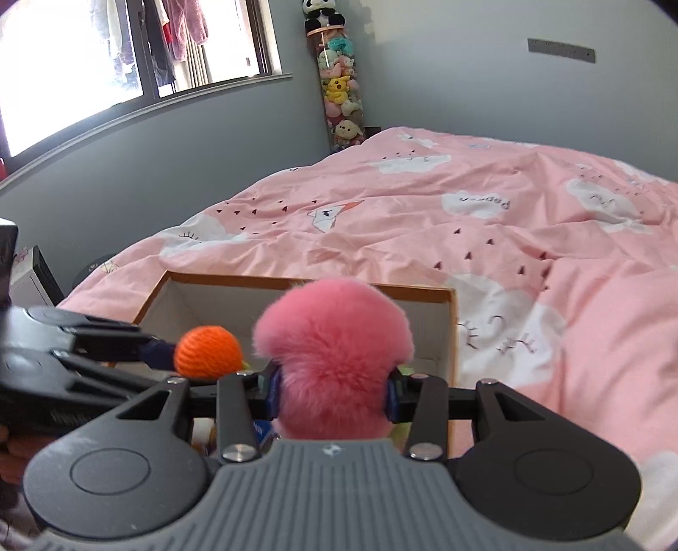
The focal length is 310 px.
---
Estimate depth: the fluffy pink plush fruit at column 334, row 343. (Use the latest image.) 11.0 centimetres
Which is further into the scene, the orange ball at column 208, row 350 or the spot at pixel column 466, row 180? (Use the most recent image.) The spot at pixel column 466, row 180
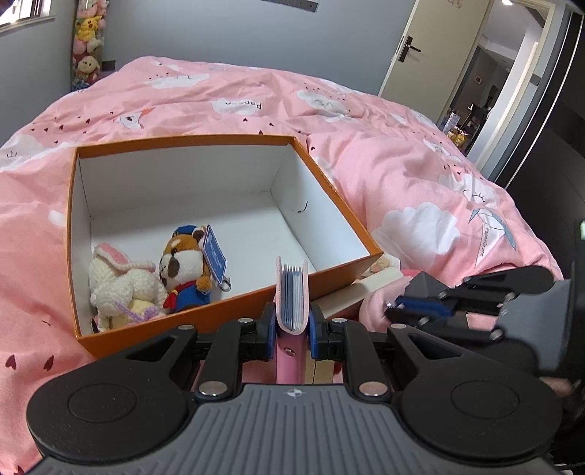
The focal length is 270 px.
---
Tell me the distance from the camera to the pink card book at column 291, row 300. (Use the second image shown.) 14.7 centimetres
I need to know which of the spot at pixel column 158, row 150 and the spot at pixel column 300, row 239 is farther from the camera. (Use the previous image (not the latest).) The spot at pixel column 158, row 150
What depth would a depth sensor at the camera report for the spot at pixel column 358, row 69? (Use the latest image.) 188.6 centimetres
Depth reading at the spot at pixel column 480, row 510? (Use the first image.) 4.0 centimetres
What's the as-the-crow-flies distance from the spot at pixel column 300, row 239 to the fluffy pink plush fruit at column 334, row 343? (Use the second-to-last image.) 42.8 centimetres
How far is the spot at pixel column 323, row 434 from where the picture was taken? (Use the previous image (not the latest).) 10.2 centimetres
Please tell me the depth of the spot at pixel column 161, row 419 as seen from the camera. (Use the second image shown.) 4.4 centimetres
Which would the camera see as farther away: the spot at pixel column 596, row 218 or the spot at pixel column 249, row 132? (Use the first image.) The spot at pixel column 249, row 132
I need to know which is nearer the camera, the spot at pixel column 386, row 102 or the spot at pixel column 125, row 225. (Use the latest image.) The spot at pixel column 125, row 225
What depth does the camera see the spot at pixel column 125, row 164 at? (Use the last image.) 26.9 centimetres
